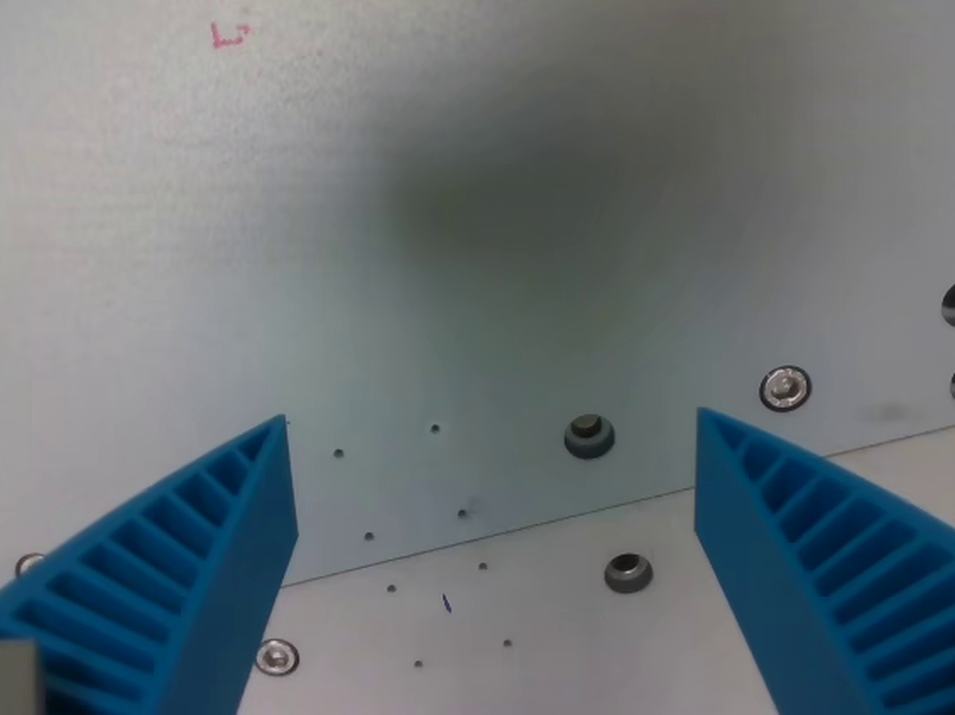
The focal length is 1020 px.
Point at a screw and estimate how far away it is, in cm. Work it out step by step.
Position in the image: (785, 389)
Edges: (761, 388), (810, 388)
Size in the image = 810 − 761 = 49 px
Actual size ≈ 1.7 cm
Depth = focal length × actual size / size in the image = 1020 × 1.7 / 49 = 35.4 cm
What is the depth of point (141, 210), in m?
0.33
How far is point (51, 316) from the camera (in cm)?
34.7
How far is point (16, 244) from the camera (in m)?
0.34
